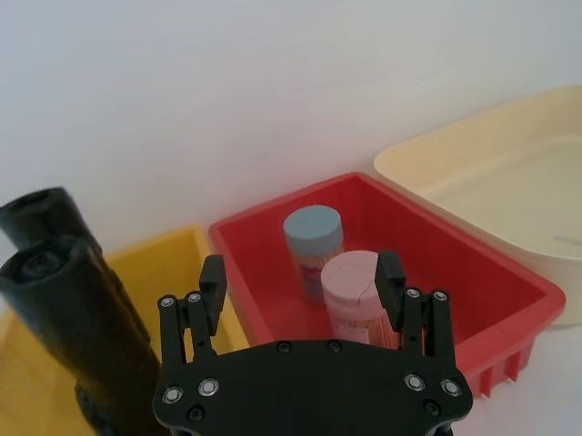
The red bin at <455, 260> lies at roughly 11.4 in from the camera.
Along the camera's viewing axis, the pink jar at <351, 291> is 9.1 in out.
The distance from the camera to the yellow bin at <172, 251> comes out to 14.1 in.
Between the spot at pixel <60, 56> and the bag at <83, 327>, the lens is nearest to the bag at <83, 327>.
In this photo, of the spot at pixel <339, 374> and the spot at pixel <141, 334>, the one closer to the camera is the spot at pixel <339, 374>.
A straight line from the bag at <83, 327> to the yellow bin at <172, 251> would be 7.0 in long.
Straight-line distance, the pink jar at <351, 291> to the red bin at <455, 260>: 4.4 in.
